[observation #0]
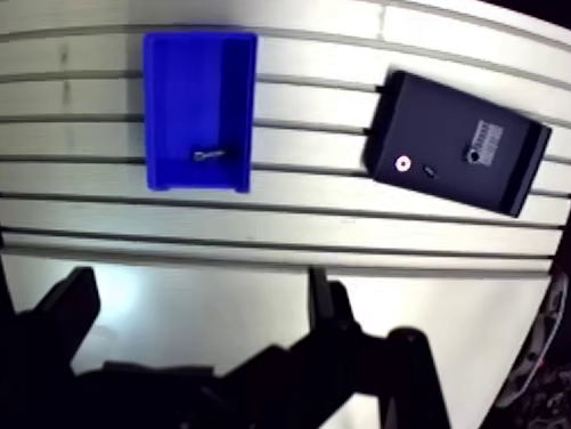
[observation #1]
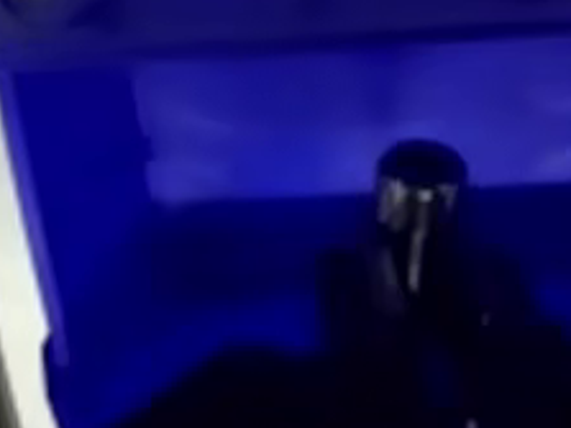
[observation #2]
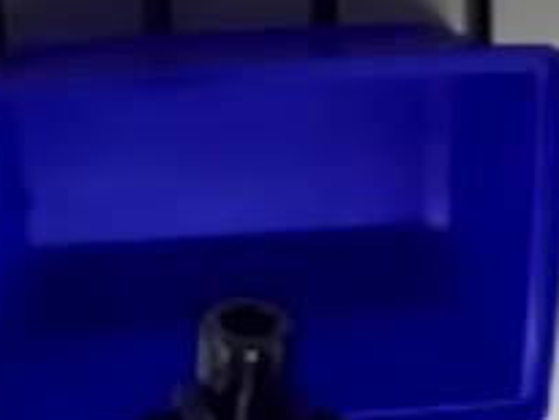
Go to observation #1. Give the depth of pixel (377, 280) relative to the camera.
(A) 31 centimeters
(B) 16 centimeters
(B) 16 centimeters
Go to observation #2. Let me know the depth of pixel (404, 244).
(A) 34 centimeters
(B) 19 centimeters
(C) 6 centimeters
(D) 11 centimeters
(A) 34 centimeters
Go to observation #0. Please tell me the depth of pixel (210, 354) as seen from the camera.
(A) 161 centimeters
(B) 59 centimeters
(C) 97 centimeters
(B) 59 centimeters
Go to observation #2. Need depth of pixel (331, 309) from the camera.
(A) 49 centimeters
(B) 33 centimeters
(B) 33 centimeters
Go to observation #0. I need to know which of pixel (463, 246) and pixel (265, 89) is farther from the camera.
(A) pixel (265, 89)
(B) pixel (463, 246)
(B) pixel (463, 246)
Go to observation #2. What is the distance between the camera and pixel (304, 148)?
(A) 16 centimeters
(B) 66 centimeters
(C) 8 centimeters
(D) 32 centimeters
(D) 32 centimeters
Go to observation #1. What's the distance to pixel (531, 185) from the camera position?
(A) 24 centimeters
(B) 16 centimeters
(A) 24 centimeters
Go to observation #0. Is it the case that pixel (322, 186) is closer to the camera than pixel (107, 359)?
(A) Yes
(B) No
(A) Yes
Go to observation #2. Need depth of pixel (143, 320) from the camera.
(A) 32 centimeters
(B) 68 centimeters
(A) 32 centimeters
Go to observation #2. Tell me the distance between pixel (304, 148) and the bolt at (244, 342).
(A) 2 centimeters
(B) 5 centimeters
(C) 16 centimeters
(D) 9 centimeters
(C) 16 centimeters
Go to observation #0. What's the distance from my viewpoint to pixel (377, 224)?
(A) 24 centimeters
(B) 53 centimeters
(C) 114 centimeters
(B) 53 centimeters
